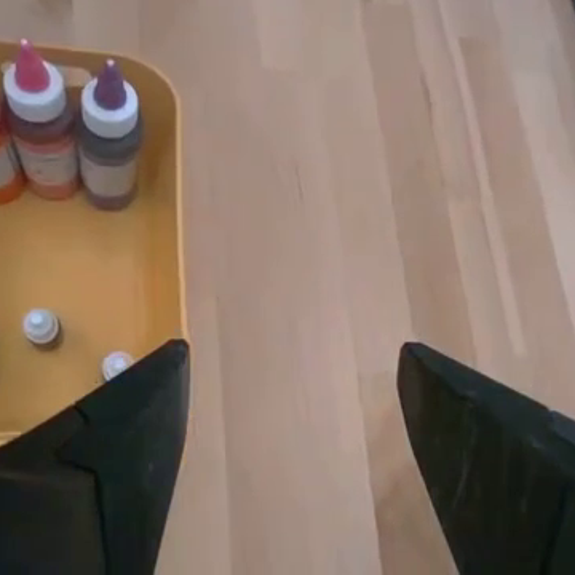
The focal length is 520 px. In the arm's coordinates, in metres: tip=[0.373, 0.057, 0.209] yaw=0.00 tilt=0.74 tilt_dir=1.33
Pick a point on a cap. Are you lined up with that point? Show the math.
Cap: pixel (32, 79)
Where the gripper would land if lowered vertically: (190, 441)
Gap right in the image ≈ -0.092 m
Gap up in the image ≈ 0.154 m
Image right, in the arm's axes = (cos(yaw), sin(yaw)) = (cos(0.00), sin(0.00)) = (1.000, 0.000)
Image up, in the arm's axes = (-sin(yaw), cos(yaw)) = (0.000, 1.000)
Move = gap right · image right + gap up · image up = -0.092 · (1.000, 0.000) + 0.154 · (0.000, 1.000) = (-0.092, 0.154) m
Goal = tip + move = (0.373, 0.057) + (-0.092, 0.154) = (0.281, 0.211) m
Length of the move = √((-0.092)² + 0.154²) = 0.179 m
Lined up (within 0.02 m)? 0.179 ≥ 0.02, so no
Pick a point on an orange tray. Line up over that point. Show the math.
Orange tray: pixel (61, 256)
Where the gripper would land if lowered vertically: (190, 441)
Gap right in the image ≈ -0.086 m
Gap up in the image ≈ 0.110 m
Image right, in the arm's axes = (cos(yaw), sin(yaw)) = (cos(0.00), sin(0.00)) = (1.000, 0.000)
Image up, in the arm's axes = (-sin(yaw), cos(yaw)) = (0.000, 1.000)
Move = gap right · image right + gap up · image up = -0.086 · (1.000, 0.000) + 0.110 · (0.000, 1.000) = (-0.086, 0.110) m
Goal = tip + move = (0.373, 0.057) + (-0.086, 0.110) = (0.287, 0.167) m
Length of the move = √((-0.086)² + 0.110²) = 0.140 m
Lined up already (within 0.02 m)? 0.140 ≥ 0.02, so no
